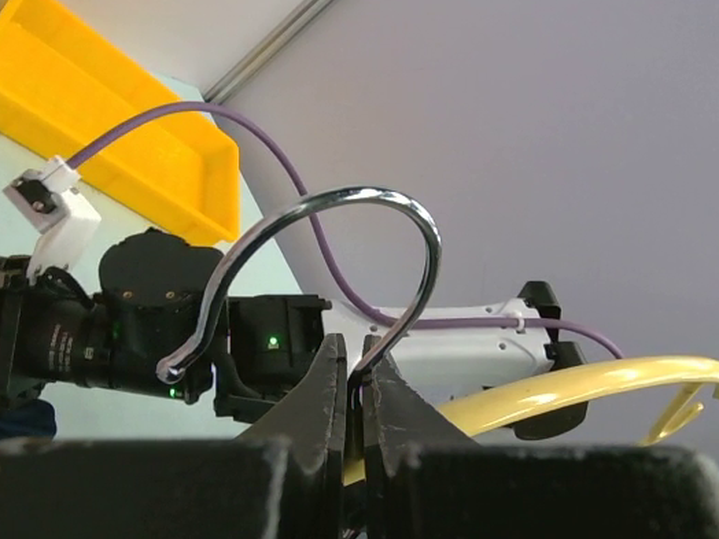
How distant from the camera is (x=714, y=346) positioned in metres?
0.760

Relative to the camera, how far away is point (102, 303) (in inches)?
13.45

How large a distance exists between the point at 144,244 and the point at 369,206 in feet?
2.276

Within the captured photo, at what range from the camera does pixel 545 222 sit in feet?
2.810

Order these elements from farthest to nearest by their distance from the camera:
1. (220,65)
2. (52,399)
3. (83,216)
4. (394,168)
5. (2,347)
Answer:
(220,65)
(394,168)
(52,399)
(83,216)
(2,347)

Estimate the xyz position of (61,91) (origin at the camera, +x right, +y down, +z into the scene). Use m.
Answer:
(-0.410, -0.245, 0.739)

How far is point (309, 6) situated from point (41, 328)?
87.1 centimetres

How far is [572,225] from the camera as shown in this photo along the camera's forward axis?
839 millimetres

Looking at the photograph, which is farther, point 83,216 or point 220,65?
point 220,65

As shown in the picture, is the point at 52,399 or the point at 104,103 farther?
the point at 104,103

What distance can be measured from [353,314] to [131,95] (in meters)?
0.642

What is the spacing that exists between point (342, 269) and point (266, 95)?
1.275 ft

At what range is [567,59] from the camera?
838 mm

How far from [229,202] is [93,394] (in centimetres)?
39.1

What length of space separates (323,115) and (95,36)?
1.326 feet

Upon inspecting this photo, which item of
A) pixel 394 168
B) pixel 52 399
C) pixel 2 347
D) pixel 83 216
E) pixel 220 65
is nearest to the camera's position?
pixel 2 347

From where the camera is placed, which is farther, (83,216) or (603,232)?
(603,232)

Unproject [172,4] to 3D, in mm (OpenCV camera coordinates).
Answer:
(-301, -426, 868)

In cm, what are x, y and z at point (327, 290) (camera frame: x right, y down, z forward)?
(-6.0, 3.9, 100.9)

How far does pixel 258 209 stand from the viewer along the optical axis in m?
1.034

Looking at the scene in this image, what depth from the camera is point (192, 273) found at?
1.009 ft

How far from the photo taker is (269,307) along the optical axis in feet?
1.247

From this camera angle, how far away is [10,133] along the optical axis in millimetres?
623
